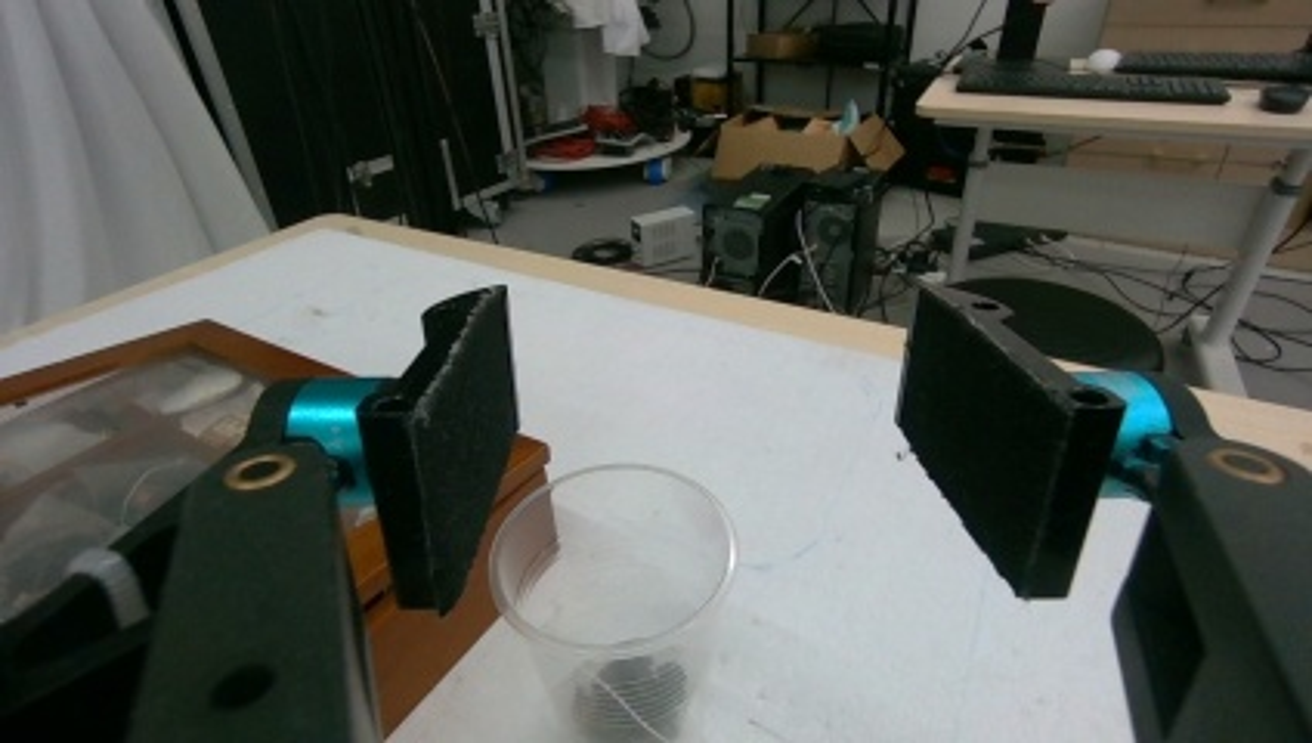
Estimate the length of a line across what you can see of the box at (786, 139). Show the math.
True span ≈ 66.9 cm
Edges: (720, 144), (893, 133)
Span in pixels = √((893 − 720)² + (144 − 133)²) = 173 px
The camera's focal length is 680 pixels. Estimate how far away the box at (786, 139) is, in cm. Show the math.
Distance = focal length × true span ÷ span in pixels = 680 × 66.9 ÷ 173 = 263.0 cm
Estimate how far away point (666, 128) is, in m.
3.12
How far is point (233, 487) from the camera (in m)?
0.07
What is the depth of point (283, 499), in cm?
6.5
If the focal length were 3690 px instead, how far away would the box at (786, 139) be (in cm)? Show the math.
Distance = focal length × true span ÷ span in pixels = 3690 × 66.9 ÷ 173 = 1426.9 cm
